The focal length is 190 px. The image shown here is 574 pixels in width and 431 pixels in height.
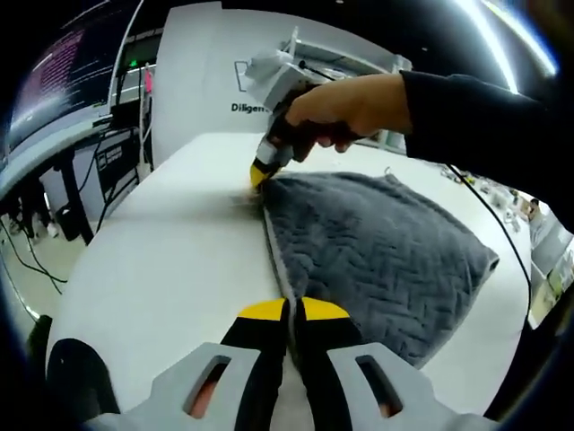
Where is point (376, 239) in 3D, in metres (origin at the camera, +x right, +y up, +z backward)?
(0.096, -0.027, -0.196)

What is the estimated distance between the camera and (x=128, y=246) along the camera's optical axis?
0.462 ft

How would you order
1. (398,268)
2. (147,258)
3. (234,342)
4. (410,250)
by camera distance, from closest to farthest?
(234,342)
(147,258)
(398,268)
(410,250)

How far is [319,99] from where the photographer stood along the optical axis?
0.157 meters

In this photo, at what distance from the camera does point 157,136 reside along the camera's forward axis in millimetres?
2113

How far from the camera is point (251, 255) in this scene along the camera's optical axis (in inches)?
6.55

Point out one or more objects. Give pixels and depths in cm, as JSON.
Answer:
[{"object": "grey towel", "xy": [377, 251], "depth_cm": 17.9}, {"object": "white table", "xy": [179, 251], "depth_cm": 15.3}]

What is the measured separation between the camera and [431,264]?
166 mm

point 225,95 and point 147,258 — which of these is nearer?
point 147,258

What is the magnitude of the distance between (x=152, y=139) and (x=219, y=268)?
118.99 inches

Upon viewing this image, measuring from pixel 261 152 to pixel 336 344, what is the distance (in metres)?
0.210

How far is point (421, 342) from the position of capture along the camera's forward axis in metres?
0.091

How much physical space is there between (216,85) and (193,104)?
43.2 cm

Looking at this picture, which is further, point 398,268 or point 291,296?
point 398,268

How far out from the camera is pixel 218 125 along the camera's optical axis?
243.0 centimetres

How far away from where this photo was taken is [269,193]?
0.839 feet

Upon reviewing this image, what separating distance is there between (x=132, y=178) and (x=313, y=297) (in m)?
2.691

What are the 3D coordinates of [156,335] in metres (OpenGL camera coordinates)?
(-0.087, -0.078, -0.081)
